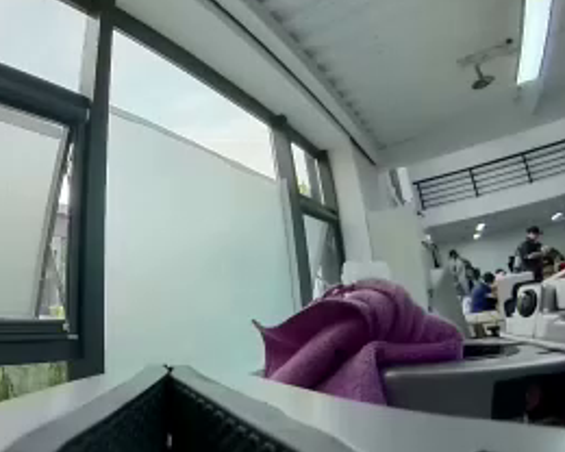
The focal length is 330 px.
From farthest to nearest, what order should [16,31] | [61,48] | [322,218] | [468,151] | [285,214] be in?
1. [468,151]
2. [322,218]
3. [285,214]
4. [61,48]
5. [16,31]

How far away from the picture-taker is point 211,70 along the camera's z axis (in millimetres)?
1958

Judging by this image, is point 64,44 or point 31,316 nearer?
point 31,316

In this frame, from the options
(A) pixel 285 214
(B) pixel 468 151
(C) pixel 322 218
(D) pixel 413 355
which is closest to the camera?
(D) pixel 413 355

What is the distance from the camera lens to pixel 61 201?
3.334ft

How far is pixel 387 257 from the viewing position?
3117mm

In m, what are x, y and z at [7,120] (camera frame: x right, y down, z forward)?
(-0.918, -0.373, 0.827)

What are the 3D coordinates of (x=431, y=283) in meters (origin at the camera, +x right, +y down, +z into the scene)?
(1.376, 0.521, 3.110)

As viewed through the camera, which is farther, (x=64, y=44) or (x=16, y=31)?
(x=64, y=44)

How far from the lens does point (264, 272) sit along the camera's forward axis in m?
2.10

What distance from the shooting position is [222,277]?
172.1cm

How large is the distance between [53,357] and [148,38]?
158.9 cm

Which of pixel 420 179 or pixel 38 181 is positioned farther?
pixel 420 179

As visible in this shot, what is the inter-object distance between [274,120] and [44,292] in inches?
86.01

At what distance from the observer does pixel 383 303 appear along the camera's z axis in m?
0.20

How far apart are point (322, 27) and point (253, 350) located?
219.3 centimetres

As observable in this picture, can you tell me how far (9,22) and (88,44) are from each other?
0.35 m

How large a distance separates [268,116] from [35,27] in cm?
185.7

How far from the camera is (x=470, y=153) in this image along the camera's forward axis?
14.351 ft

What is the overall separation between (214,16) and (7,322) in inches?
67.00

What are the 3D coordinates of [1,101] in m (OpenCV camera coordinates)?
(-0.861, -0.408, 0.738)

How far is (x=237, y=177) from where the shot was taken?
201.8 centimetres

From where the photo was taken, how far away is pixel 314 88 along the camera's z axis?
2585mm
